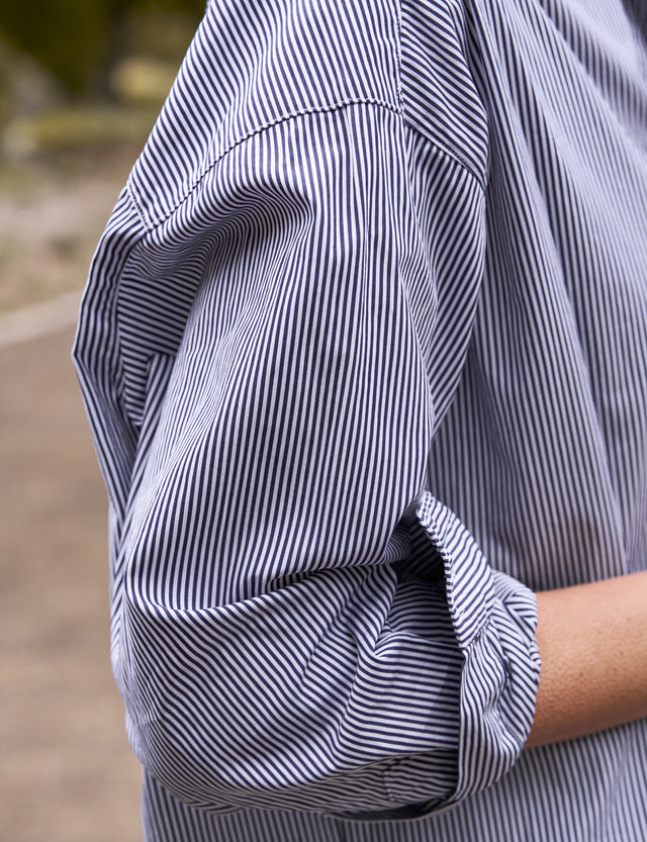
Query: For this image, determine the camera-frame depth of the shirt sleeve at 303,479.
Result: Roughly 63.9 centimeters.
